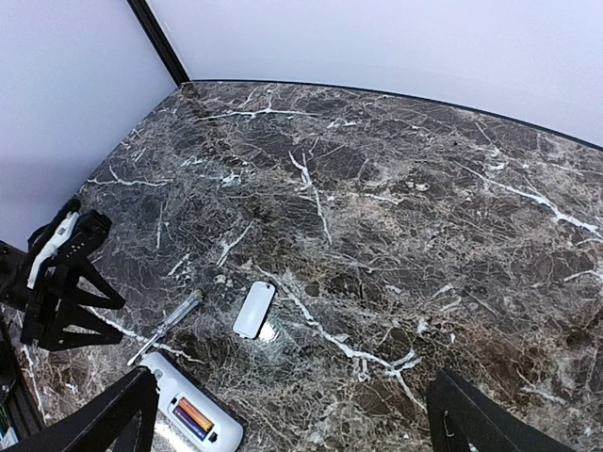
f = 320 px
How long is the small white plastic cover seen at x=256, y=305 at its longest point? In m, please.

~0.062 m

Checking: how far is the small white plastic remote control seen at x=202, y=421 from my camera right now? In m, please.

~0.253 m

